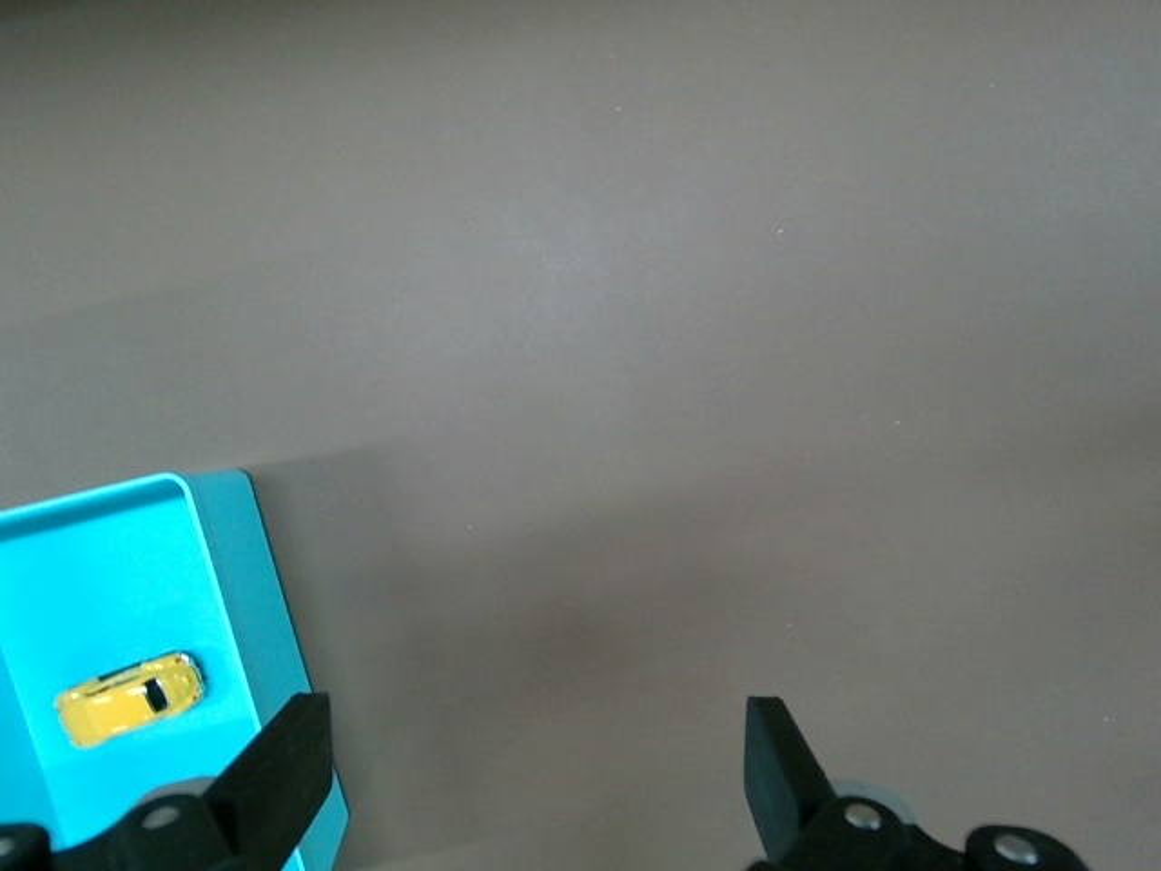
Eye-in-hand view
Query: Find the cyan tray. Give the pixel, then the depth in metres. If something is missing from the image, reply "None".
Result: x=107, y=565, 0.54 m
